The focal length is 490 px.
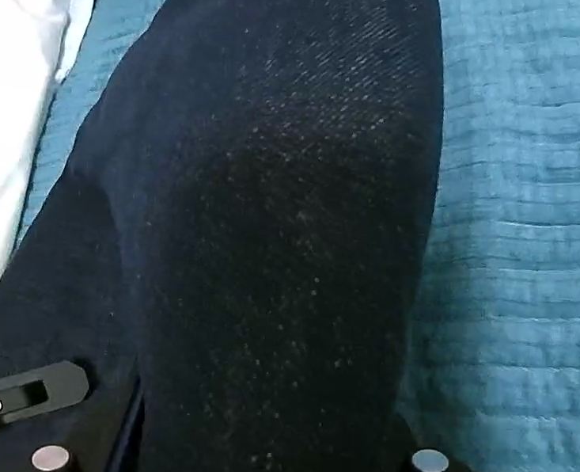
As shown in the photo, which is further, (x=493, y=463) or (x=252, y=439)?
(x=493, y=463)

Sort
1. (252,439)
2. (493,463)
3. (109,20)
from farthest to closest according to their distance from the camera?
1. (109,20)
2. (493,463)
3. (252,439)

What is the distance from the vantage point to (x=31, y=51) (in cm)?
38.5

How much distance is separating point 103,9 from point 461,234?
374 millimetres

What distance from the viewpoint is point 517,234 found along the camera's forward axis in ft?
0.741

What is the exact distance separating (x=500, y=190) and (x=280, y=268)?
0.619 ft

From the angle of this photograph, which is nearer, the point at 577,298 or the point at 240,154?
the point at 240,154

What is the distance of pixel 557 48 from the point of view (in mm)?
231

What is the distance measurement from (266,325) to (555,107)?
0.227m

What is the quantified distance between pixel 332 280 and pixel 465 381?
164 millimetres

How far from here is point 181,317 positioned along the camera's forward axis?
8.6 centimetres

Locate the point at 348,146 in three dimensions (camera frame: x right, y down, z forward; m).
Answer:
(0.011, -0.017, 0.091)

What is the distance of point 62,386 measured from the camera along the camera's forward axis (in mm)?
140

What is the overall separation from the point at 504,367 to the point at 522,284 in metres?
0.040

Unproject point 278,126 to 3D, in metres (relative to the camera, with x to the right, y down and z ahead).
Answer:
(-0.002, -0.022, 0.095)

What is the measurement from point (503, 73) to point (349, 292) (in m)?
0.221

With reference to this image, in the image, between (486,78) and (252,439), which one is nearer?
(252,439)

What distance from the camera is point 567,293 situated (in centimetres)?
20.7

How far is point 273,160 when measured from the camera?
0.092 metres

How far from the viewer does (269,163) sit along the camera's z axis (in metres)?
0.092

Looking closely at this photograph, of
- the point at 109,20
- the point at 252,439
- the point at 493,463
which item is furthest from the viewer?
the point at 109,20

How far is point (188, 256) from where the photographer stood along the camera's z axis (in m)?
0.091

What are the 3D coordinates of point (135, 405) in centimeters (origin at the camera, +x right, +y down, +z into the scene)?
(-2.9, 3.3, 8.7)
